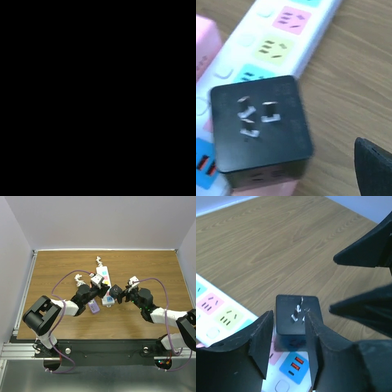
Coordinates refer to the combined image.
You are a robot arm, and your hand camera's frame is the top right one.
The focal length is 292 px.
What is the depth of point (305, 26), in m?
0.292
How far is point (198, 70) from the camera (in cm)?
26.7
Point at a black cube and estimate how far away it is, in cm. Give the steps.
Position in the image: (260, 131)
Edges: (213, 140), (308, 126)
Size in the image = √((308 − 213)² + (140 − 126)²) = 96 px
Physical size ≈ 5.9 cm
Depth = focal length × physical size / size in the image = 292 × 5.9 / 96 = 17.9 cm
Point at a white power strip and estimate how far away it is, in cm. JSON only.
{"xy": [293, 13], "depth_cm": 30.1}
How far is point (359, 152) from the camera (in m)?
0.138
